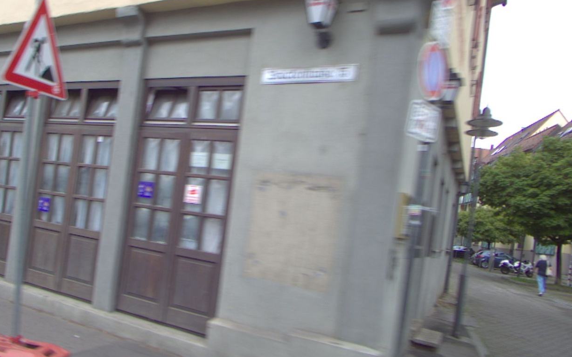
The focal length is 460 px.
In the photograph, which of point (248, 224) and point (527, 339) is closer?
point (248, 224)

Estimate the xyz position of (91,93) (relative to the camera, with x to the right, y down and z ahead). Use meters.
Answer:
(-2.49, -1.05, 5.76)

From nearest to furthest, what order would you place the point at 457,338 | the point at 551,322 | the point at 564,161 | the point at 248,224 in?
the point at 248,224 → the point at 457,338 → the point at 551,322 → the point at 564,161

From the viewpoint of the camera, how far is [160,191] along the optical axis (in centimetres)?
500

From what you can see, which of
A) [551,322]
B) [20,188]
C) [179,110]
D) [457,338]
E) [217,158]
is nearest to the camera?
[217,158]

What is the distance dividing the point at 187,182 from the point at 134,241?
914mm

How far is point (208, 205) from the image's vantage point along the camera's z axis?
15.5 feet

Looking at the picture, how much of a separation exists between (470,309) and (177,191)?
914 cm

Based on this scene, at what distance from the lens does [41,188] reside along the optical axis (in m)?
5.70

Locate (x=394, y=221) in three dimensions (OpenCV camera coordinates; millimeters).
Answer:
(921, 367, 4123)

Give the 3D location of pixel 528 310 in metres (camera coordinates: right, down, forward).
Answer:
(6.87, 3.66, 13.84)

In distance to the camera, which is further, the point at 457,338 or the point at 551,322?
the point at 551,322

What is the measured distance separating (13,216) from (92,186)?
1.37m

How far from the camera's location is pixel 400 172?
4099 millimetres

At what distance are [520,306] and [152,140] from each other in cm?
1313

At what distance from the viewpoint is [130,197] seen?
5089 mm

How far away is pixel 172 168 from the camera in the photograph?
5025mm

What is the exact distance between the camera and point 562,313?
14.6 m

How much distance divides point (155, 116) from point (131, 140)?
1.24ft

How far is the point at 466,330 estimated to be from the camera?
8.51 metres

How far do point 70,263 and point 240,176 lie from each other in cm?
252

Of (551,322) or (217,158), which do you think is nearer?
(217,158)

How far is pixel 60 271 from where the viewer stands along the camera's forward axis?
5.40 meters
